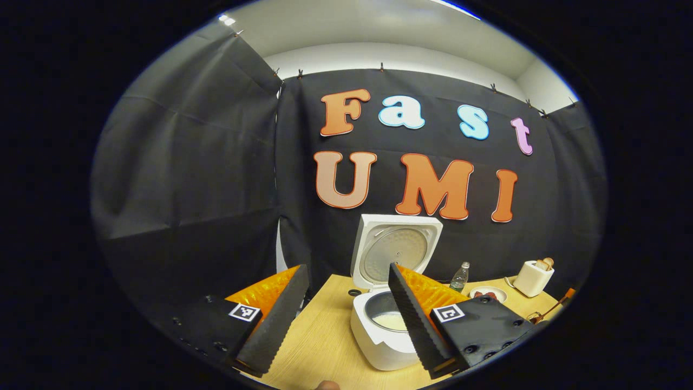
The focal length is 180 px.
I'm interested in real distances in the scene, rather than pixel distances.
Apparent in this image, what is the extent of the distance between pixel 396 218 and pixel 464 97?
0.891 metres

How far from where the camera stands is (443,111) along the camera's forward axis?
0.662 m

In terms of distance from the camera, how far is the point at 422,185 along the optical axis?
0.695 meters

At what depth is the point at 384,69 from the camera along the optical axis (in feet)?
2.411

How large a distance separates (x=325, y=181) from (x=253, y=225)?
1.357 feet

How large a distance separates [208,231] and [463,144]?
1.110m

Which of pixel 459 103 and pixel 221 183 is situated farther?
pixel 459 103

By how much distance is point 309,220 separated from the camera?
903 millimetres

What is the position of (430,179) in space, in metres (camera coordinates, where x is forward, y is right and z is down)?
(0.684, 0.364, -0.086)

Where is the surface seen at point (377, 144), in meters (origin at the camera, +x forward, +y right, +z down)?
(0.749, 0.139, -0.270)

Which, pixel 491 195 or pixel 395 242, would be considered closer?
pixel 395 242

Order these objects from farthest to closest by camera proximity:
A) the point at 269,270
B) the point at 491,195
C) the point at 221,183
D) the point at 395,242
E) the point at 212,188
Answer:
the point at 269,270 → the point at 491,195 → the point at 221,183 → the point at 212,188 → the point at 395,242

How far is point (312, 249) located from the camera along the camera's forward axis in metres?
0.919

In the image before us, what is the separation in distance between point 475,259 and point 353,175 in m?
0.780

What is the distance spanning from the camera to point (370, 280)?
39.4 centimetres

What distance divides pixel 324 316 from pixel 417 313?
54.7cm

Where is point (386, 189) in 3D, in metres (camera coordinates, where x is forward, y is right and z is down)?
(0.740, 0.174, -0.033)

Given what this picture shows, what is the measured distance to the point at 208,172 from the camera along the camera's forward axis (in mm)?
445

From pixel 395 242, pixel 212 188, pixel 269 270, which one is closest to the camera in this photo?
pixel 395 242

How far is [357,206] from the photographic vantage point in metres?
0.789

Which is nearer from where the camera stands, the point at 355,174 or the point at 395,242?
the point at 395,242

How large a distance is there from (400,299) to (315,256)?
0.884 metres

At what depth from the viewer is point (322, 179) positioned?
0.836m
